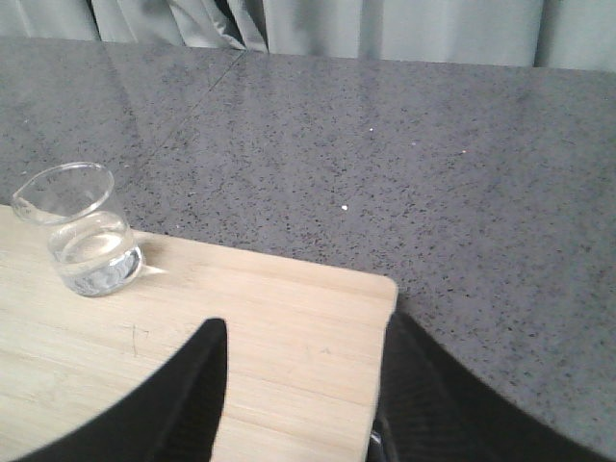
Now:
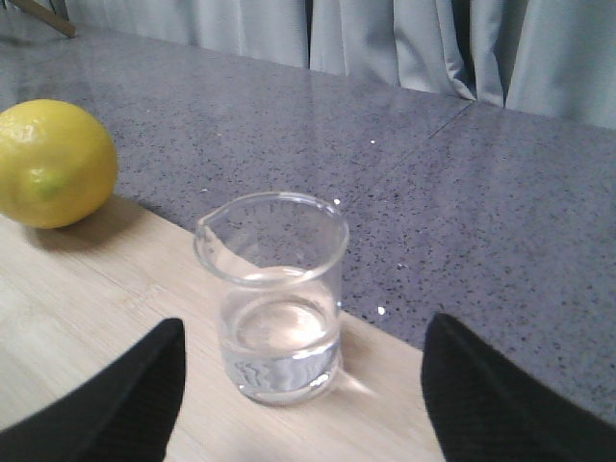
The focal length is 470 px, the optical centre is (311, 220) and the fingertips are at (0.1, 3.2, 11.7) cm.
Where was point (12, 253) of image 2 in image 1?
out of view
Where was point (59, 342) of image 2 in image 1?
out of view
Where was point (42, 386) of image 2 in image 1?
out of view
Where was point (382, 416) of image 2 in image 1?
[171, 281]
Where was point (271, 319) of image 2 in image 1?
[89, 246]
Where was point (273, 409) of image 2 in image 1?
[103, 297]
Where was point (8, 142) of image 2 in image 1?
out of view
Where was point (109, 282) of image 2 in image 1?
out of view
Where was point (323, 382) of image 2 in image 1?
[133, 275]
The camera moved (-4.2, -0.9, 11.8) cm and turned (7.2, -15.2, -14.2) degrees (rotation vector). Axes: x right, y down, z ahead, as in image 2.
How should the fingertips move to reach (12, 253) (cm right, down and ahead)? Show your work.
Same point in image 1: out of view, so can't triangulate
Depth by eye ≈ 23.5 cm
Right of the camera ≈ -14.8 cm
Down from the camera ≈ 1.6 cm
Offset = (right, down, depth) − fingertips = (-14.8, 1.6, 23.5) − (0.1, 3.2, 11.7) = (-14.9, -1.6, 11.8) cm
Would closing now pinch that exact spot? no
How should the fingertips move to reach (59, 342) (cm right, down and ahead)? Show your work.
Same point in image 1: out of view, so can't triangulate
Depth by eye ≈ 19.0 cm
Right of the camera = (x − centre x) × depth / focal length = (59 − 311) × 19.0 / 470 = -10.2 cm
Down from the camera = (y − centre y) × depth / focal length = (342 − 220) × 19.0 / 470 = 4.9 cm
Offset = (right, down, depth) − fingertips = (-10.2, 4.9, 19.0) − (0.1, 3.2, 11.7) = (-10.3, 1.7, 7.3) cm
Would closing now pinch that exact spot? no
